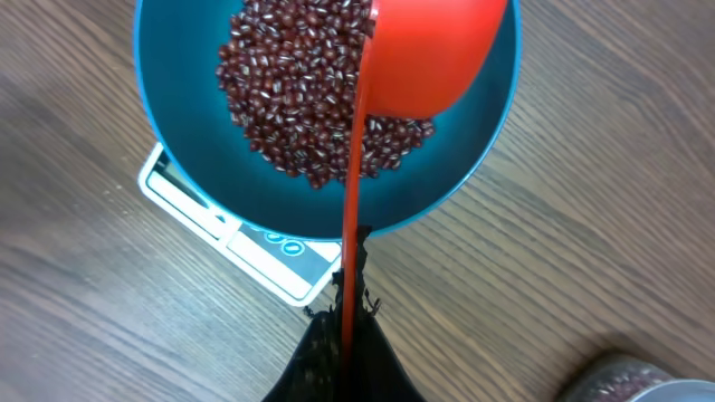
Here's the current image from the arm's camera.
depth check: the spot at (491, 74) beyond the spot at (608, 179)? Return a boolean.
false
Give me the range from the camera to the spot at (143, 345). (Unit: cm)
29.0 cm
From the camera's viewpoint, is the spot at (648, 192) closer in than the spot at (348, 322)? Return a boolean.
false
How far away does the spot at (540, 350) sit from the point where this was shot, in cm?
27.3 cm
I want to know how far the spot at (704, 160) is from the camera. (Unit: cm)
24.9 cm
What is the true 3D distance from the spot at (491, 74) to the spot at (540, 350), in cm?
21.7 cm
